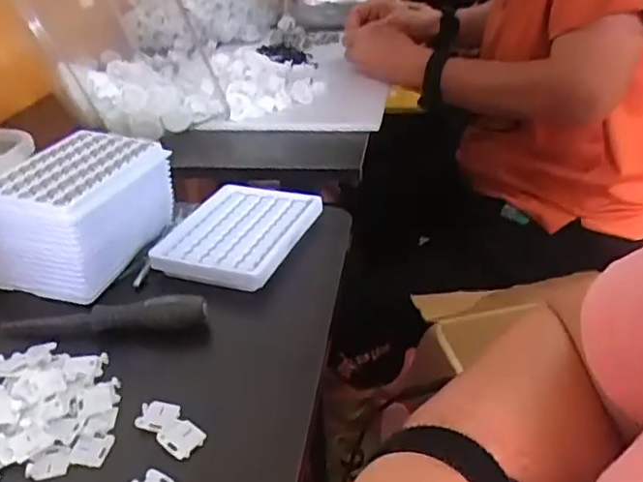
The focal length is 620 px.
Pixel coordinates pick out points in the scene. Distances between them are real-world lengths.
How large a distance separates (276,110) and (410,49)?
21.7cm

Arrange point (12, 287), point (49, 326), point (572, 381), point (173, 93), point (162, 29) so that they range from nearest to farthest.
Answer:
point (572, 381) < point (49, 326) < point (12, 287) < point (173, 93) < point (162, 29)

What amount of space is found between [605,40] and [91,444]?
0.666 metres

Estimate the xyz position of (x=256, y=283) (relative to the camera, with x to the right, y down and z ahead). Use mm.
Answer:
(-48, 31, 454)

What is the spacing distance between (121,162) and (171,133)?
230mm

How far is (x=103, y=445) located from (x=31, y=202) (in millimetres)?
180

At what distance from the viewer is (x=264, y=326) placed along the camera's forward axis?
466 mm

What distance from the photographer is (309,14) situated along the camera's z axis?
115.4 centimetres

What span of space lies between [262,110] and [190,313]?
1.272 ft

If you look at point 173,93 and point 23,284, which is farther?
point 173,93

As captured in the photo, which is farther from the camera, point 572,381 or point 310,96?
point 310,96

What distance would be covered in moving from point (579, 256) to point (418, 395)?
377 millimetres

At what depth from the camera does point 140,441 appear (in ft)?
1.131

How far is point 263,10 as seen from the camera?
107.3cm

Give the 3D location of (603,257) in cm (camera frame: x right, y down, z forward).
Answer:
(38.8, 2.3, 86.8)

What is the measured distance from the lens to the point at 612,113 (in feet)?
2.510

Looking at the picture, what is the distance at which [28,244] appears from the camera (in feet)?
1.462

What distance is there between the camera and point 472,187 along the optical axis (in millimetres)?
887

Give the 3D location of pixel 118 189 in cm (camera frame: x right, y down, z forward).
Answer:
(-15.2, -3.9, 46.1)

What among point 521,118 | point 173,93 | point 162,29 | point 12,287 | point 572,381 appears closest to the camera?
point 572,381

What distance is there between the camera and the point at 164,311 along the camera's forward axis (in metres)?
0.424

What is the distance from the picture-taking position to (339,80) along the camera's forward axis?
0.858 m

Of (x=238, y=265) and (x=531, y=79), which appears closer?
(x=238, y=265)
